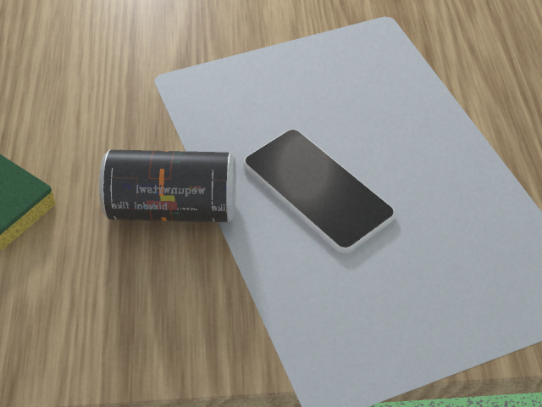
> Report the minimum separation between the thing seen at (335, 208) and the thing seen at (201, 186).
26 mm.
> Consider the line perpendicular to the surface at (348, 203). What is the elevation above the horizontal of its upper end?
90 degrees.
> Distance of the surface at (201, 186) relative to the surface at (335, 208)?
137 mm.
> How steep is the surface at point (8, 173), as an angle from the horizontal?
0 degrees.
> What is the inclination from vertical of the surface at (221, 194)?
38 degrees.
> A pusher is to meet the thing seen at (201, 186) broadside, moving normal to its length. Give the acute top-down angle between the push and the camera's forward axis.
2 degrees.
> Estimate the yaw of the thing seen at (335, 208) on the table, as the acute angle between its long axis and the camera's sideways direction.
49 degrees.
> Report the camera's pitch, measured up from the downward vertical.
39 degrees.
